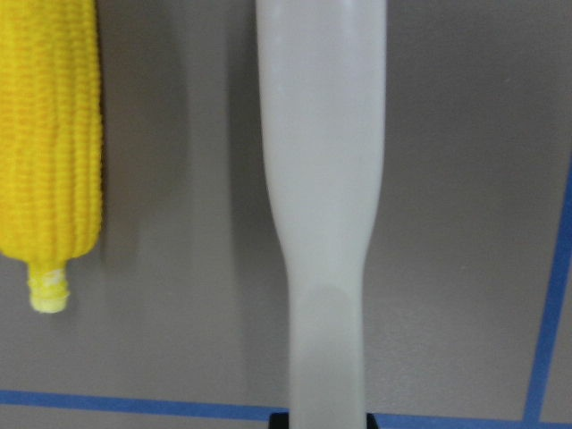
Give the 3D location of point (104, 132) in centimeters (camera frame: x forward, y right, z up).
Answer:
(22.2, -9.8, 4.3)

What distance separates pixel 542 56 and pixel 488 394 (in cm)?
19.2

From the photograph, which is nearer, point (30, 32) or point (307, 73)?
point (307, 73)

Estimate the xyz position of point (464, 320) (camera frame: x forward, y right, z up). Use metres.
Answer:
(0.237, 0.102, -0.062)

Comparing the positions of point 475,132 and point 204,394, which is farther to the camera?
point 204,394

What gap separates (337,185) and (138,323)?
182mm

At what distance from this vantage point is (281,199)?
11.6 centimetres

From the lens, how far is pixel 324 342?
0.375 feet

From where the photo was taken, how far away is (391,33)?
0.207 meters

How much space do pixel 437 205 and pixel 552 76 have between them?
85 millimetres

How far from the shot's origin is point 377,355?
0.244 meters

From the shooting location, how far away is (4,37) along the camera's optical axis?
0.566 ft

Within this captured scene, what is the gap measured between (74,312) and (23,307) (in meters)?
0.031

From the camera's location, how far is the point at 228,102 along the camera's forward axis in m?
0.217

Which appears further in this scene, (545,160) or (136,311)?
(136,311)

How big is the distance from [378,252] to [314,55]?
144mm

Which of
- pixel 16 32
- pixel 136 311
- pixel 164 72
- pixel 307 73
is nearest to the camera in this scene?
pixel 307 73

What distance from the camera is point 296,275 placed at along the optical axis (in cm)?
11.6

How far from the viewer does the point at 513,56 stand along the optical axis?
207mm

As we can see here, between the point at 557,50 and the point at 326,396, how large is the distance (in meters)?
0.203

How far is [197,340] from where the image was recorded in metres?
0.246

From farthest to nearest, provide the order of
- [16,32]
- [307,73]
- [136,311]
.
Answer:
[136,311], [16,32], [307,73]

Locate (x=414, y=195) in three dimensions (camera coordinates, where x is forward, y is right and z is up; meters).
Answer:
(0.223, 0.069, 0.010)
